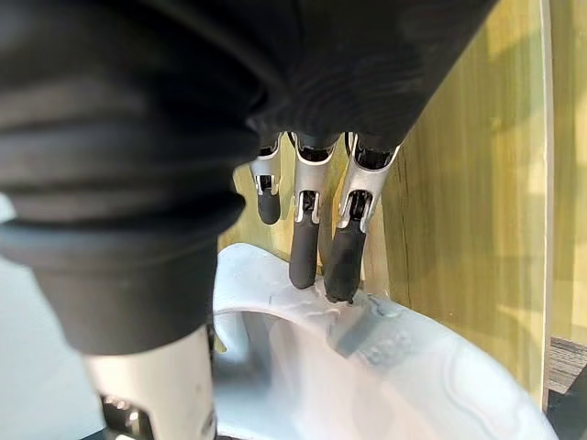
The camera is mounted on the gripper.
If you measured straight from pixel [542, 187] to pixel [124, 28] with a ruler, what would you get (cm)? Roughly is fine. About 26 cm.
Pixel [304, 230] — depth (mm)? It's 144 mm away.
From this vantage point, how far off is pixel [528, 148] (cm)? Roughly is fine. That's 19 cm.
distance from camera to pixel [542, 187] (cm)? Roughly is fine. Maybe 19 cm.
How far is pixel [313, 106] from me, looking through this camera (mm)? Pixel [313, 106] sits about 65 mm away.
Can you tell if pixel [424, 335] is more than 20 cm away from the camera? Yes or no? No.
